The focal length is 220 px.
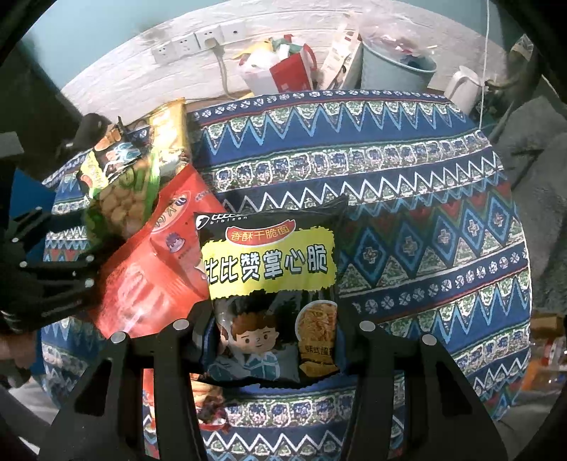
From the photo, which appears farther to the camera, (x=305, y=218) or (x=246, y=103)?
(x=246, y=103)

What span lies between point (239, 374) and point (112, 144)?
0.867 ft

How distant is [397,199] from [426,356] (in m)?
0.145

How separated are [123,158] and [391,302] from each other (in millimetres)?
293

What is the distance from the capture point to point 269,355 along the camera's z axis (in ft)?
0.249

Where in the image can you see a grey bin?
(393,70)

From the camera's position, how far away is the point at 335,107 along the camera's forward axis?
0.609ft

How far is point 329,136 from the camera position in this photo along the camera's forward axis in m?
0.186

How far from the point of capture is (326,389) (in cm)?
12.9

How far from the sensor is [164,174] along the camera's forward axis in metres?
0.165

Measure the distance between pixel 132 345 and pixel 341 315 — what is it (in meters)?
0.086

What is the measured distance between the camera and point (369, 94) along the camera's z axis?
0.602ft

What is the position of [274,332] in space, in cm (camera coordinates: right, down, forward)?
(0.0, 4.0, 7.8)

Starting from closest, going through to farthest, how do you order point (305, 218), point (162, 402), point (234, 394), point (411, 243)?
point (162, 402)
point (305, 218)
point (234, 394)
point (411, 243)

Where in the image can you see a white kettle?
(464,84)

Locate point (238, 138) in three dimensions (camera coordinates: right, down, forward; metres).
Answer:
(-0.035, -0.088, 0.197)

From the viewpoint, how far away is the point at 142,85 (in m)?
0.599

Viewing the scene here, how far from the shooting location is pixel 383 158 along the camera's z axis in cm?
18.0

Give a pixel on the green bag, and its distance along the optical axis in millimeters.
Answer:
(121, 205), 152 millimeters
